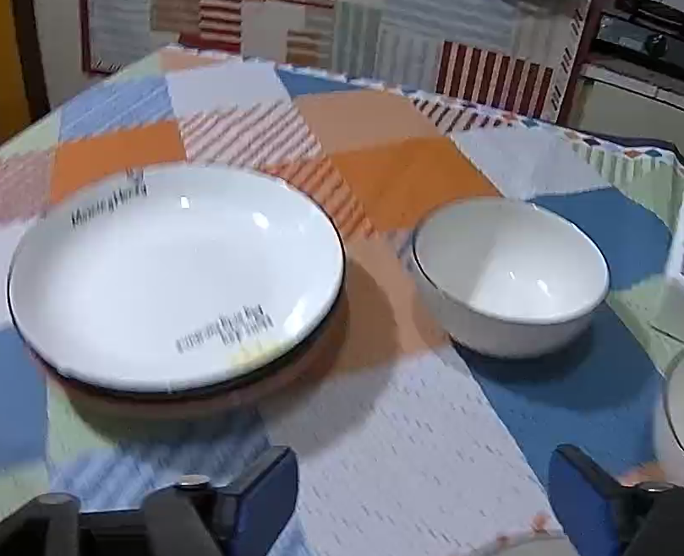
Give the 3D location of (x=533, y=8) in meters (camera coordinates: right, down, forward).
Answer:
(0.380, -0.565, 1.181)

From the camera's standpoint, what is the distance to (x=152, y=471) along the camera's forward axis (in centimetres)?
30.6

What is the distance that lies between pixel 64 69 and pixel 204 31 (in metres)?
0.579

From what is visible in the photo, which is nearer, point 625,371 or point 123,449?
point 123,449

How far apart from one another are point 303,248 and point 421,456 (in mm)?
148

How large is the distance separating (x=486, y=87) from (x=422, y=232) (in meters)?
1.068

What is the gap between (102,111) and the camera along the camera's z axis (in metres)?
0.612

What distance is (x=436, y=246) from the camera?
39.0cm

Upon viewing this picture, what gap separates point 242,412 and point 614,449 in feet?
0.687

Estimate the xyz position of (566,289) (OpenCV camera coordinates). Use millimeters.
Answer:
(139, 6, 376)

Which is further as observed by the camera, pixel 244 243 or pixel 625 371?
pixel 244 243

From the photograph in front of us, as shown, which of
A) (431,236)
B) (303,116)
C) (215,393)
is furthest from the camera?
(303,116)

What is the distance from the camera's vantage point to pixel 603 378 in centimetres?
36.3

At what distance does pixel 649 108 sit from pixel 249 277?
113.8 centimetres

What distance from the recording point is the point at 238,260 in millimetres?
401

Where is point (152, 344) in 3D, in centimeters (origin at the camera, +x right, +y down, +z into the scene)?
(-10.7, 3.6, 34.4)

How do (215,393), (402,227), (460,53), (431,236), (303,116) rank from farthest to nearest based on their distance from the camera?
(460,53) > (303,116) > (402,227) > (431,236) > (215,393)

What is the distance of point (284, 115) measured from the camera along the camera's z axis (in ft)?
2.002

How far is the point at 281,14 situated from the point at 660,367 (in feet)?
4.293

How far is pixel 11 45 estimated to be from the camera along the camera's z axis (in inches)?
27.54

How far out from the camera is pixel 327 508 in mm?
295

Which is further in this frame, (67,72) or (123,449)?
(67,72)

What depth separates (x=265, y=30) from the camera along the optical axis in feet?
4.802
